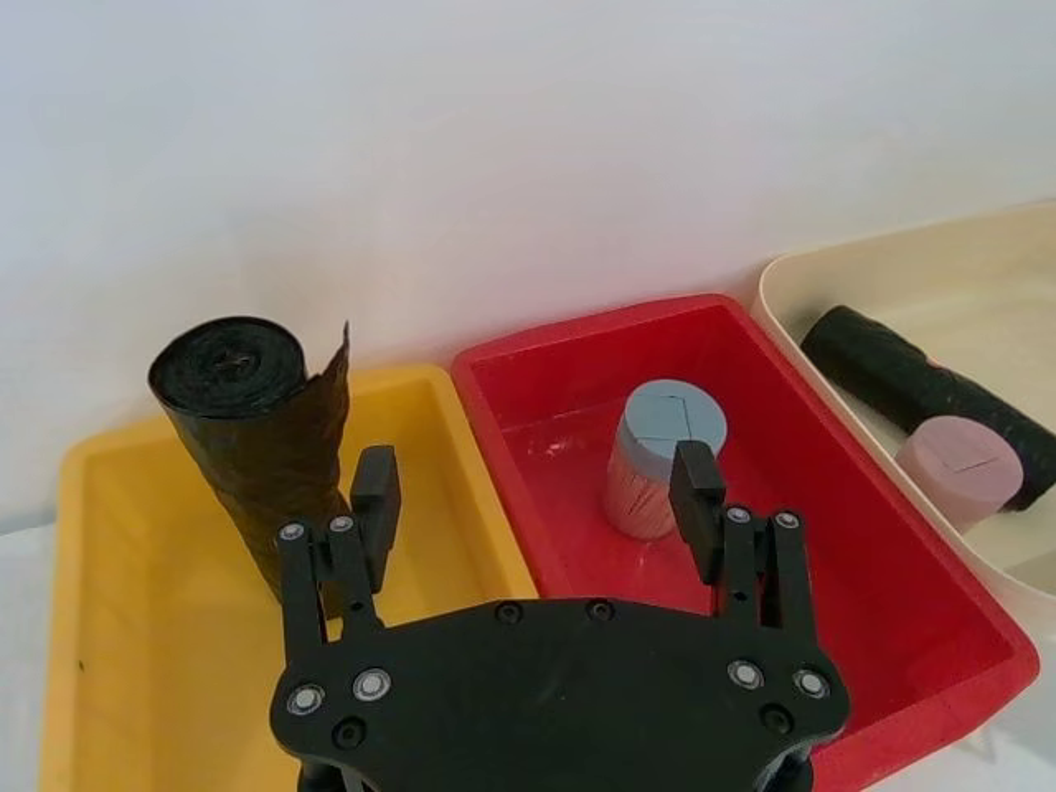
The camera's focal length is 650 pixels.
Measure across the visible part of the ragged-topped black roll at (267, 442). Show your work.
True size ≈ 5.8 cm
Edges: (204, 480), (349, 393)
Size in pixels = √((349 - 204)² + (480 - 393)²) = 169 px
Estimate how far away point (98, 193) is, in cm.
23.6
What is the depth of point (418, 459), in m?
0.382
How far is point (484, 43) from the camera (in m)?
0.257
